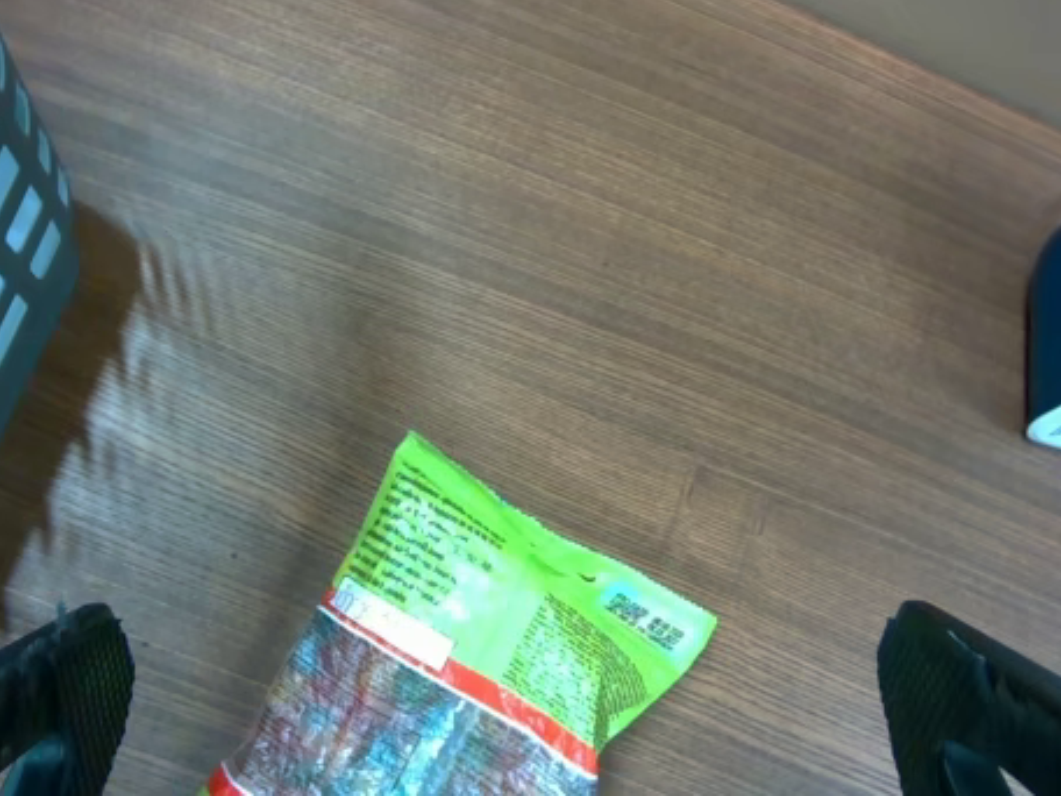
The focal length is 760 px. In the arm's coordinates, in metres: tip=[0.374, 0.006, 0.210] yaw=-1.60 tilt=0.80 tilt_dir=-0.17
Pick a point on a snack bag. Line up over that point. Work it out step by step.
Snack bag: pixel (494, 645)
Spot straight below the gripper: (428, 642)
Error right in the picture ≈ 0.024 m
Error up in the picture ≈ -0.001 m
Picture right, in the arm's axes = (cos(yaw), sin(yaw)) = (cos(-1.60), sin(-1.60)) = (-0.029, -1.000)
Picture up, in the arm's axes = (-sin(yaw), cos(yaw)) = (1.000, -0.029)
Move = error right × picture right + error up × picture up = 0.024 × (-0.029, -1.000) + (-0.001) × (1.000, -0.029) = (-0.002, -0.024) m
Target = tip + move = (0.374, 0.006) + (-0.002, -0.024) = (0.372, -0.018) m
Distance to move = √((-0.002)² + (-0.024)²) = 0.024 m
Lined up before the move (within 0.02 m)? 0.024 ≥ 0.02, so no
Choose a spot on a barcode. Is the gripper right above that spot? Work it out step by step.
Barcode: pixel (664, 634)
Spot straight below the gripper: (428, 642)
Error right in the picture ≈ 0.091 m
Error up in the picture ≈ 0.003 m
Picture right, in the arm's axes = (cos(yaw), sin(yaw)) = (cos(-1.60), sin(-1.60)) = (-0.029, -1.000)
Picture up, in the arm's axes = (-sin(yaw), cos(yaw)) = (1.000, -0.029)
Move = error right × picture right + error up × picture up = 0.091 × (-0.029, -1.000) + 0.003 × (1.000, -0.029) = (0.000, -0.091) m
Target = tip + move = (0.374, 0.006) + (0.000, -0.091) = (0.374, -0.085) m
Distance to move = √(0.000² + (-0.091)²) = 0.091 m
Lined up (within 0.02 m)? 0.091 ≥ 0.02, so no
